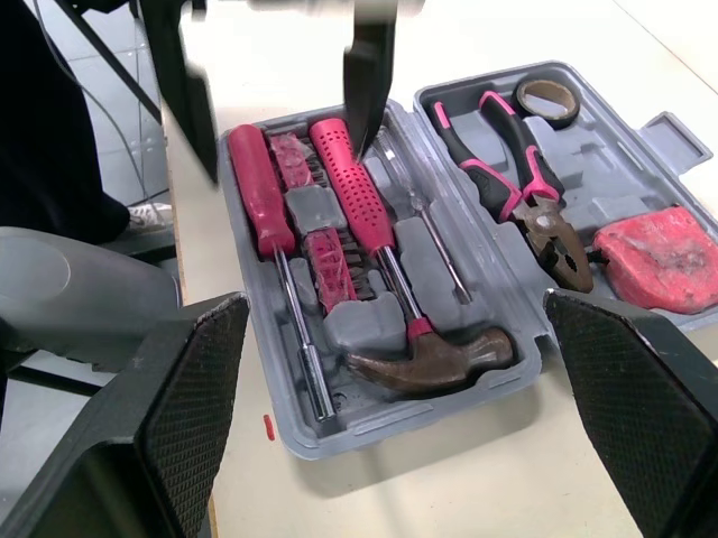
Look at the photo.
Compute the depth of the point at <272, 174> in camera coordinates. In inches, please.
roughly 10.1 inches
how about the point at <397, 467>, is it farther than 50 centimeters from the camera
nope
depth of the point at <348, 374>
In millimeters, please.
roughly 204 millimeters
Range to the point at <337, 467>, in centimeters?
roughly 18.9 centimeters
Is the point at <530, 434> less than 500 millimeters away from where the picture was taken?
yep
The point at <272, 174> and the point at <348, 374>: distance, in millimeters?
roughly 126 millimeters
